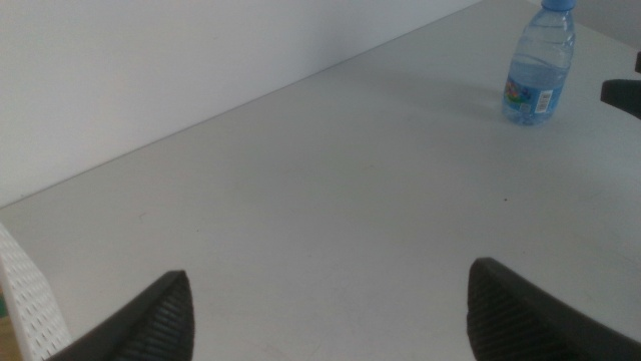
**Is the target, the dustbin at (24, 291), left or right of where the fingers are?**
Left.

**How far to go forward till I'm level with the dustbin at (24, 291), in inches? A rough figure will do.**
8 in.

